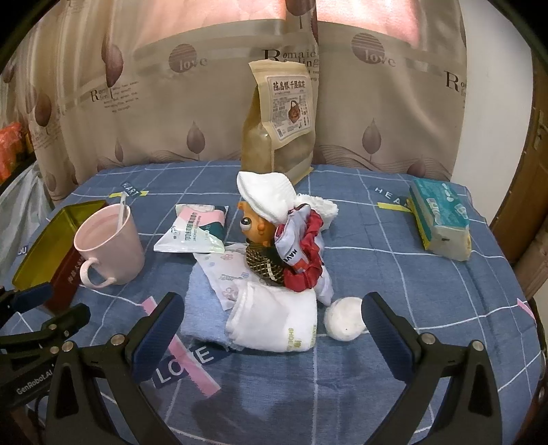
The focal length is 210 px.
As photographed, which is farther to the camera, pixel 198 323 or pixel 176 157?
pixel 176 157

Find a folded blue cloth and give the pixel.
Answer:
(202, 308)

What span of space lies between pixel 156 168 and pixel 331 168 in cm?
46.3

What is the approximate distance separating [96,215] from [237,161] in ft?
1.181

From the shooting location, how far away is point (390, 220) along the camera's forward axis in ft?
1.097

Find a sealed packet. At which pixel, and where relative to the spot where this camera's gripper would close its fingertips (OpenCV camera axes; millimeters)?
(195,233), offset (-98, -35, 125)

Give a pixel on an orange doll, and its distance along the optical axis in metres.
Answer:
[253, 223], 0.260 metres

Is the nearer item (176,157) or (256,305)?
(256,305)

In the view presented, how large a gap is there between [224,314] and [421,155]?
1.855 ft

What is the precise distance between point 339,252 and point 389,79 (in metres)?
0.406

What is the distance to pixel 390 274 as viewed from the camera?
0.809 feet

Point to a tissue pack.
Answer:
[440, 219]

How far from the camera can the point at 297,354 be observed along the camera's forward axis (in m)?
0.177

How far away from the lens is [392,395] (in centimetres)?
13.2

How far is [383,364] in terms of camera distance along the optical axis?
0.522 feet

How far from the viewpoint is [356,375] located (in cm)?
15.5

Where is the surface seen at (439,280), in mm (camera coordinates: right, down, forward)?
(244, 70, 232)

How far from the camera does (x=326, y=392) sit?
14.5 centimetres

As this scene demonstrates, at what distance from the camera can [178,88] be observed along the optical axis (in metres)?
0.388

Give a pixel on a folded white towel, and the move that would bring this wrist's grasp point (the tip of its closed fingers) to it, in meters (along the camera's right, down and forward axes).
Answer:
[274,322], offset (0.000, 0.039, 0.037)

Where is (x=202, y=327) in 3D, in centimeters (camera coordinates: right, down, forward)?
(-6.2, 8.3, 16.5)

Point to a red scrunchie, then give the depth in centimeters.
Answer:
(305, 260), 19.5 centimeters

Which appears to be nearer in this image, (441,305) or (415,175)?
(441,305)
